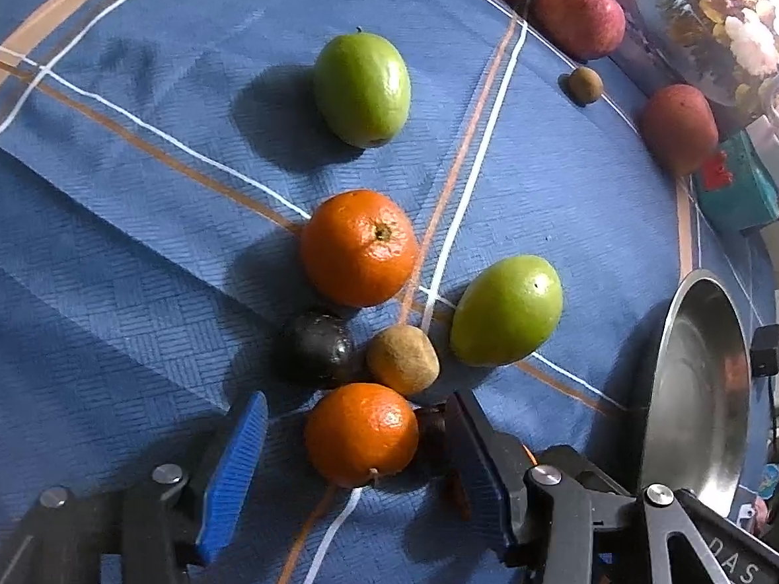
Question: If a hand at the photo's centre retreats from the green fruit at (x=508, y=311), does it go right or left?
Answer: left

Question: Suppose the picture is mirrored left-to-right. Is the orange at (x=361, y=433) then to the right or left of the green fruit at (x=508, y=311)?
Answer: right

